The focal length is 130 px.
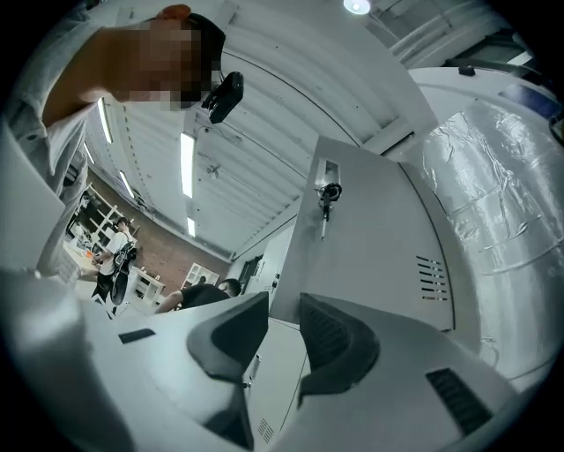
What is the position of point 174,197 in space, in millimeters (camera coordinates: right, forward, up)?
(-2796, 2821, 764)

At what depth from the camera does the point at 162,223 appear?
391.5cm

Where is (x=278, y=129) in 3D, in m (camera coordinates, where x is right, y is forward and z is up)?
(-0.046, 1.282, 1.081)

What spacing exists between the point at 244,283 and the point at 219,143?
348.9 centimetres

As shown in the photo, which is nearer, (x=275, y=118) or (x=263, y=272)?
(x=263, y=272)

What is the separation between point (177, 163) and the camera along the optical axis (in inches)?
76.22

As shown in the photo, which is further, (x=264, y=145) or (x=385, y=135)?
(x=264, y=145)

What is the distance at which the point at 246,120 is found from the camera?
1257mm

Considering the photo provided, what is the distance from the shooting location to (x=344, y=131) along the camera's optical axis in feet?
3.677

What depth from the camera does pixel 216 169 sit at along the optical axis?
152.5 centimetres

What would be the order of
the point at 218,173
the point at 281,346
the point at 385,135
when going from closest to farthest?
the point at 281,346 < the point at 385,135 < the point at 218,173

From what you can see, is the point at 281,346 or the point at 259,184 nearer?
the point at 281,346

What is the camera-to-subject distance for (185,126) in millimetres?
1223

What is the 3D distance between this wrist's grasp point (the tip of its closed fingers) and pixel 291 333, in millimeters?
348

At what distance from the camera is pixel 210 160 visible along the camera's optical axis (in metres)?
1.808

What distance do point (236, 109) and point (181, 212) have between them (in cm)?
335.7

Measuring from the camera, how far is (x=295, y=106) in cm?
105.0

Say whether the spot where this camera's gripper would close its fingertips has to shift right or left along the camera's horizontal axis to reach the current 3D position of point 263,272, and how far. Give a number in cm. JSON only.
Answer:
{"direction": "left", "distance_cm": 11.4}

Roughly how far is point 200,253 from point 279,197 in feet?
14.165

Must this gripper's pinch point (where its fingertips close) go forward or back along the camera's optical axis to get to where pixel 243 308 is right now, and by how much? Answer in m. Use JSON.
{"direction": "back", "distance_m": 0.032}

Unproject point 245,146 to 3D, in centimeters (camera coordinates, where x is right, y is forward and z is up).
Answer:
(-48.7, 154.2, 103.6)

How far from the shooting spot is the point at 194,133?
1.471 metres

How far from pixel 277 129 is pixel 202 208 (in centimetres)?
268.8

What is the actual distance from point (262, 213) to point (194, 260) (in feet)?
12.478

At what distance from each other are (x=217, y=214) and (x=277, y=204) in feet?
5.609

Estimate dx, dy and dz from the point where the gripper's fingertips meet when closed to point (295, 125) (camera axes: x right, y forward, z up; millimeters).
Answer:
(140, 1106, 1126)

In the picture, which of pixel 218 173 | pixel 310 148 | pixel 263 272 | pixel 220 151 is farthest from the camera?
pixel 218 173
